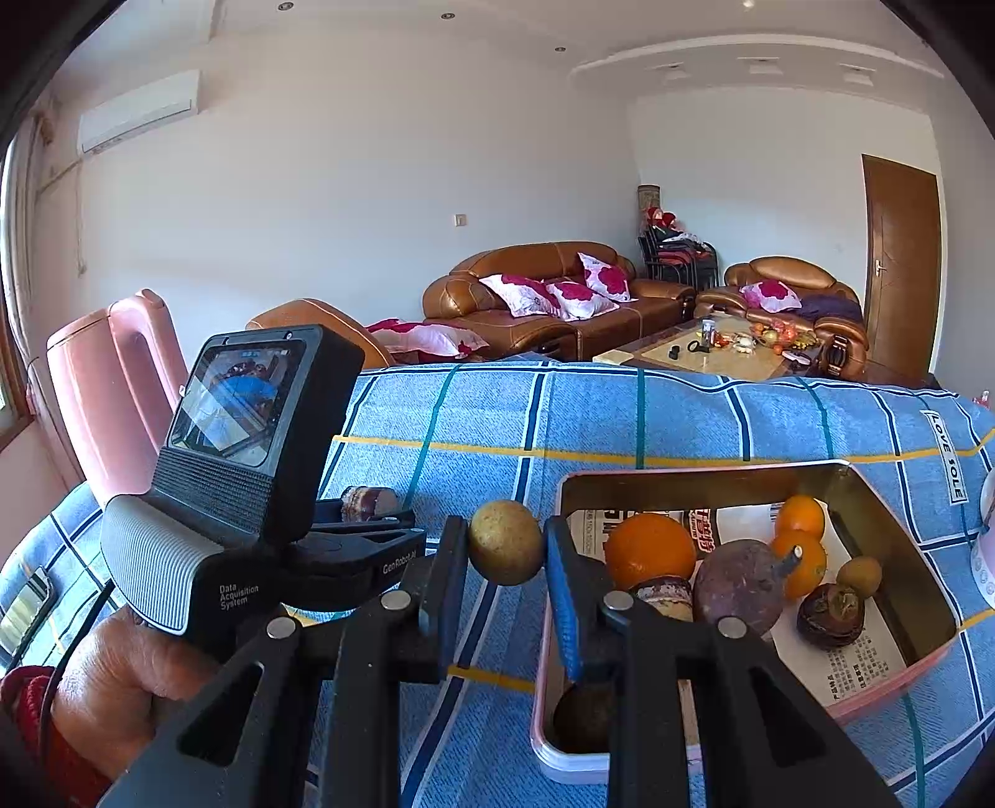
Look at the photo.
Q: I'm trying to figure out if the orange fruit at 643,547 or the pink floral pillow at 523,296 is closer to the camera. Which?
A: The orange fruit
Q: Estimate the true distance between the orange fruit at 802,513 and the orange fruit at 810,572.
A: Roughly 4.5 centimeters
